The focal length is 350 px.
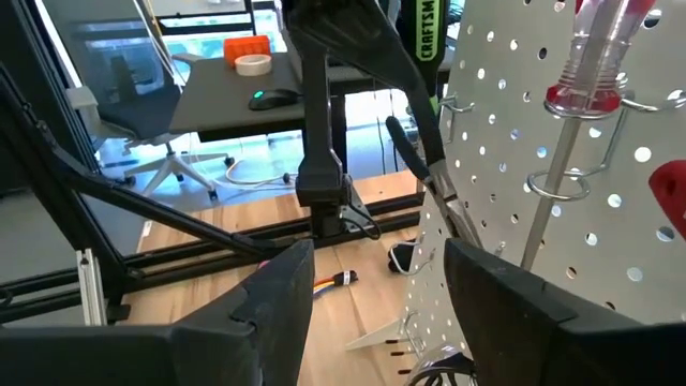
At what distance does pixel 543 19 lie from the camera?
0.178 meters

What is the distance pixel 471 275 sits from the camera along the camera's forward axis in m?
0.086

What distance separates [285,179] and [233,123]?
1.358 m

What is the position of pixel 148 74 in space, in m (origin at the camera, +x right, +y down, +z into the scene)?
(-1.208, -0.720, 2.061)

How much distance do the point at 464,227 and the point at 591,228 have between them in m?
0.074

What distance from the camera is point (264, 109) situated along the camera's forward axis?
2.843 ft

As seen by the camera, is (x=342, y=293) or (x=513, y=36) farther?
(x=342, y=293)

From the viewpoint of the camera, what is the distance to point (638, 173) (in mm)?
145

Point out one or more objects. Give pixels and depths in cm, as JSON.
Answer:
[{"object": "red screwdriver", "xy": [595, 64], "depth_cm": 13.1}]

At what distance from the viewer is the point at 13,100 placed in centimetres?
37.8

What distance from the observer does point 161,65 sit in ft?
6.773

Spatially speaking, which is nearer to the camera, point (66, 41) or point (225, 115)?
point (225, 115)

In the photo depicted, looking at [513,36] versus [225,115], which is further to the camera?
[225,115]

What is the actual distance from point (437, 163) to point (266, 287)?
16.9cm

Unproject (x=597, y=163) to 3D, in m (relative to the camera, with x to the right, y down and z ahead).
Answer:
(0.115, -0.014, 0.159)

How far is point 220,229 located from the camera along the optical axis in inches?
22.26

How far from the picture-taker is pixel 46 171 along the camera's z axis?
425 millimetres

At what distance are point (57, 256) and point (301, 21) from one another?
215.1cm
